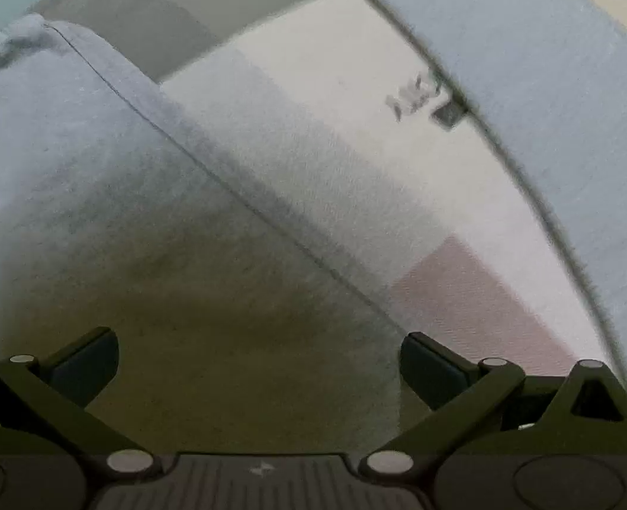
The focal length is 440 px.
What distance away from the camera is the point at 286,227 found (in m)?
0.194

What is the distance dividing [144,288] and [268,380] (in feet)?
0.222

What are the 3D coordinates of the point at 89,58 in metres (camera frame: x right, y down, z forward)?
(-0.146, -0.130, 0.246)

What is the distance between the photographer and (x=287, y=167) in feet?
0.673

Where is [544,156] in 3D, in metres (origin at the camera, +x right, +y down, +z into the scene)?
(0.123, -0.050, 0.208)

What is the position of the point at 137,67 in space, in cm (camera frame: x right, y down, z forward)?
(-10.6, -11.6, 24.0)

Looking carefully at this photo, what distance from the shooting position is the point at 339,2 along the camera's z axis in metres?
0.265

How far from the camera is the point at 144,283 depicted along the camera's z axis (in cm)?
18.5

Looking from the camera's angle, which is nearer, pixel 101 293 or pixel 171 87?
pixel 101 293

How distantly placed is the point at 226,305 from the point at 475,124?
15.7 cm

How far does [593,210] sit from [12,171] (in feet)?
1.048

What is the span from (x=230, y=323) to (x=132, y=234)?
6.5cm

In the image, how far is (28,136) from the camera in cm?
21.9

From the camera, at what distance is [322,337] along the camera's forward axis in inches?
6.85

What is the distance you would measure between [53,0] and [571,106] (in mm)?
423

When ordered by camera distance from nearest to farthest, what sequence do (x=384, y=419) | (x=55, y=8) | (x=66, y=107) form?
(x=384, y=419) → (x=66, y=107) → (x=55, y=8)

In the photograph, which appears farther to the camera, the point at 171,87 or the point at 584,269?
the point at 171,87

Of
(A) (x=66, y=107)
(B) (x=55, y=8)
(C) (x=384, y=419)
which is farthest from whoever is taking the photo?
(B) (x=55, y=8)

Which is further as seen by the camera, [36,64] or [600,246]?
[36,64]

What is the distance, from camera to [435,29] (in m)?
0.248

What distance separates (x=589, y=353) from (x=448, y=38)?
7.71 inches

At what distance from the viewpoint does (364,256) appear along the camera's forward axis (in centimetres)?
18.7

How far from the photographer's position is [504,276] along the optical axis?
7.17 inches
